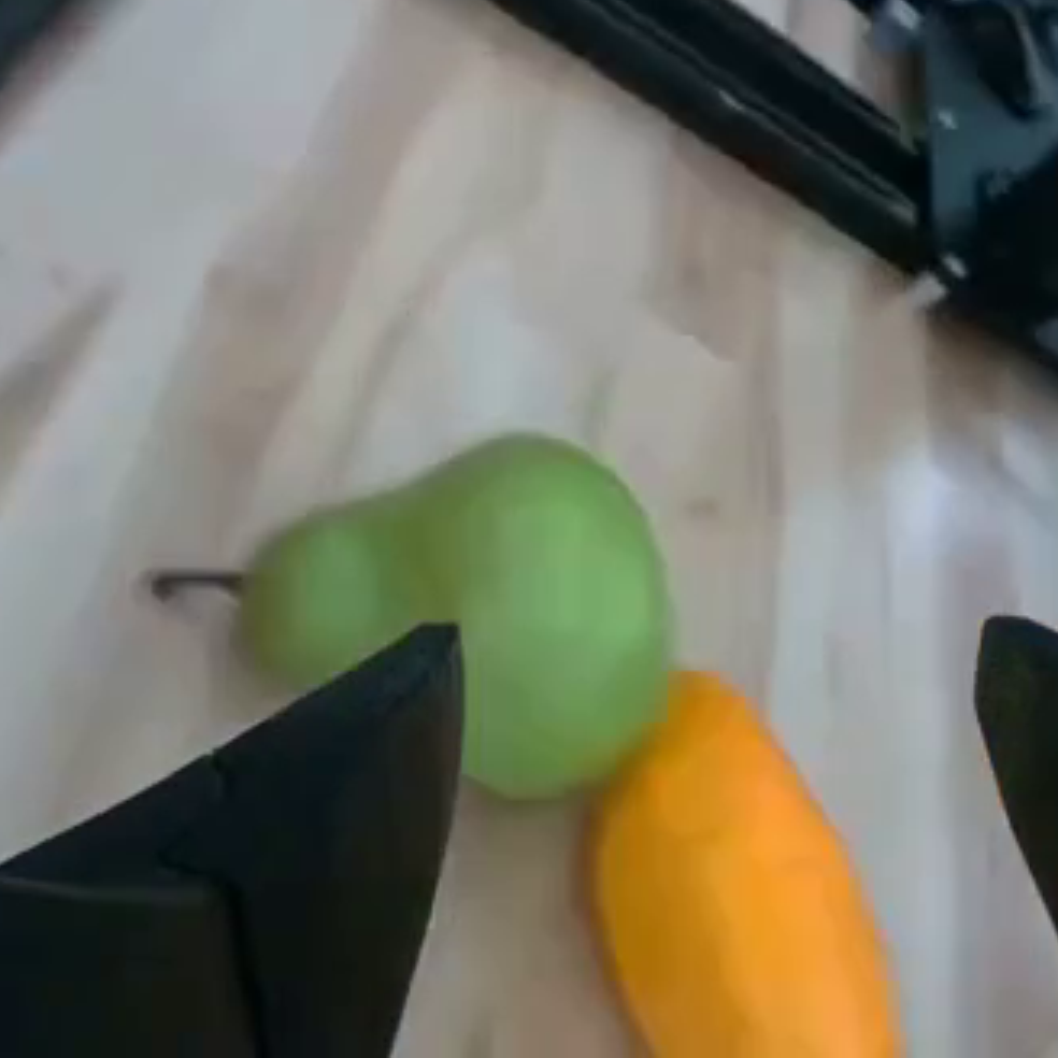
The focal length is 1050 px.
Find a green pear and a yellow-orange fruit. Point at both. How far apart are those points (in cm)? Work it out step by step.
Green pear: pixel (504, 546), depth ≈ 21.2 cm
Yellow-orange fruit: pixel (740, 940), depth ≈ 21.1 cm
Difference in the image plane ≈ 9.3 cm
Depth difference = 21.2 - 21.1 = 0.1 cm
Distance = √(difference in the image plane² + depth difference²) = √(9.3² + 0.1²) = 9.3 cm
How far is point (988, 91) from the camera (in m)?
0.522
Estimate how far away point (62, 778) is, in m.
0.197
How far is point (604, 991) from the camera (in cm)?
23.3
